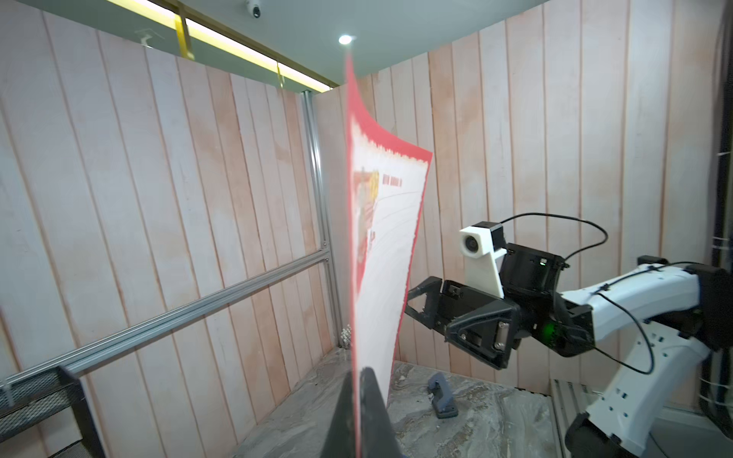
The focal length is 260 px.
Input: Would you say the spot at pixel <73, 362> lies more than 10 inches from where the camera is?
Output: yes
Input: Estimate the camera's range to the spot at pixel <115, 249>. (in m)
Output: around 0.499 meters
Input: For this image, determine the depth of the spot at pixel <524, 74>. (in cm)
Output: around 63.2 centimeters
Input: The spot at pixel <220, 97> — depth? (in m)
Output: around 0.689 meters
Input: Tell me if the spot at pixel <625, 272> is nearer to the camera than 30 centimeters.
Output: no
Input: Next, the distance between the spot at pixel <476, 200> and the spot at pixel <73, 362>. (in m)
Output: around 0.919 meters
